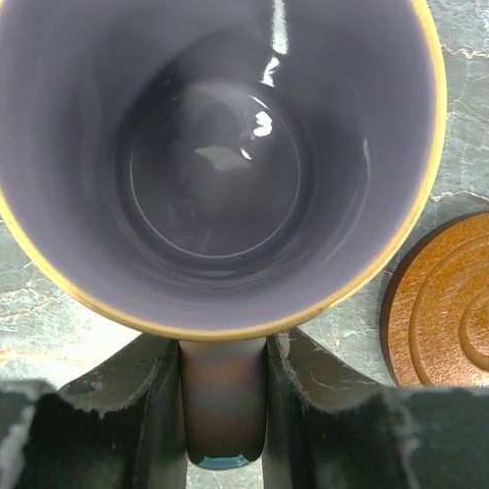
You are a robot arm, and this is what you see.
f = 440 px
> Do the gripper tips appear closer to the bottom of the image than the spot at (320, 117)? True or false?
True
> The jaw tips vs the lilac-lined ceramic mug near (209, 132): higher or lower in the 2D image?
Lower
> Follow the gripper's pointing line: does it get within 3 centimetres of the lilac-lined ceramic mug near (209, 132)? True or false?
False
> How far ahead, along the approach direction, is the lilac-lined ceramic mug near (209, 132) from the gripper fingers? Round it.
3 centimetres
